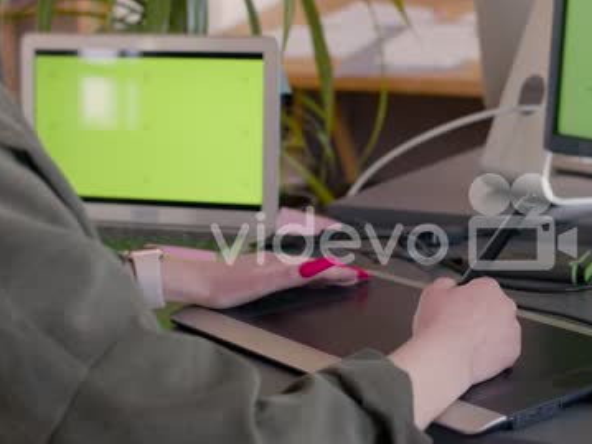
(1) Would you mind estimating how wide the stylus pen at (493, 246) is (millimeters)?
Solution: 15 millimeters
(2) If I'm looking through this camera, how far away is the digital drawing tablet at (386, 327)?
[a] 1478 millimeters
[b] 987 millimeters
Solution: [a] 1478 millimeters
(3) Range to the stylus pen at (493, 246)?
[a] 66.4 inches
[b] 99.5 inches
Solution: [a] 66.4 inches
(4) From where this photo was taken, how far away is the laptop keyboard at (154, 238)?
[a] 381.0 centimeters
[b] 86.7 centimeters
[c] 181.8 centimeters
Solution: [c] 181.8 centimeters
